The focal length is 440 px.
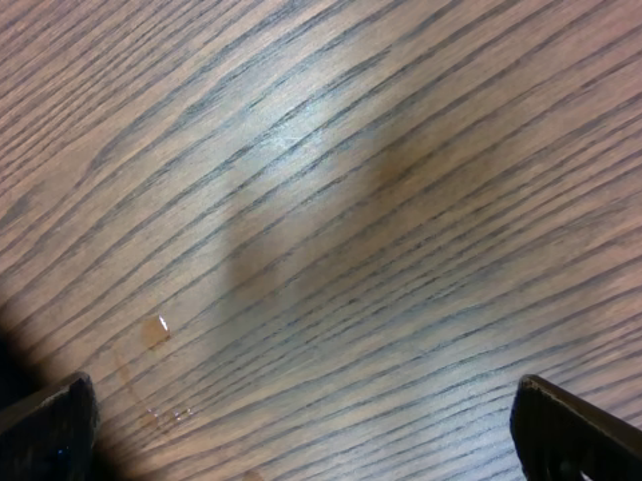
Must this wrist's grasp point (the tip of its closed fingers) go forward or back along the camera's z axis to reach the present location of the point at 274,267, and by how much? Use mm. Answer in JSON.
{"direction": "forward", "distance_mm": 74}

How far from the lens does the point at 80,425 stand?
8.8 cm

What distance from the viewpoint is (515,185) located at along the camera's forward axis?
0.157 m

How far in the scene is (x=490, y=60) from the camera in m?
0.148

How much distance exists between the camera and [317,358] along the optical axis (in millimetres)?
176

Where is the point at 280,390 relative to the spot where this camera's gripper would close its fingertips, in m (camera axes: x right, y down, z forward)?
(-0.013, 0.028, 0.086)

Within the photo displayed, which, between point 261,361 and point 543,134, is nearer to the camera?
point 543,134

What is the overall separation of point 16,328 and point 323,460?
0.476ft

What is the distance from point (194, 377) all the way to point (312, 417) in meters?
0.053

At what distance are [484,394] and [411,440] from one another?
0.117ft

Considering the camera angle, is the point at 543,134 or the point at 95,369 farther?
the point at 95,369

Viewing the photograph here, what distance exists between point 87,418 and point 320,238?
98mm

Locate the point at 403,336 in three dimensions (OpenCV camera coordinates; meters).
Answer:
(0.032, 0.037, 0.172)

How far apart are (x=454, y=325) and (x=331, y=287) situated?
0.162 feet

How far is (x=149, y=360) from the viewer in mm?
182

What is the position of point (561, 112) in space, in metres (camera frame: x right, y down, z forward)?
(0.082, -0.044, 0.150)

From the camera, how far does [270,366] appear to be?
0.585 feet

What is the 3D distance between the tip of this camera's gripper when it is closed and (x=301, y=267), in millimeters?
77

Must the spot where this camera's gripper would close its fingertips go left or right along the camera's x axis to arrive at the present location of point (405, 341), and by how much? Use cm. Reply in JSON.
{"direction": "right", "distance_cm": 3.8}

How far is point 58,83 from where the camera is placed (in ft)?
0.519

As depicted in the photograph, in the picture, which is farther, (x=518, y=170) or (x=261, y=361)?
(x=261, y=361)

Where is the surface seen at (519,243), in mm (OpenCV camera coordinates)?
(72, 1, 161)

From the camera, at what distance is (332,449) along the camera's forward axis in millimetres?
185

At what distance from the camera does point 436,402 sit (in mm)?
177

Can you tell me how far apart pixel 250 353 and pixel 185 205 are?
0.216 feet
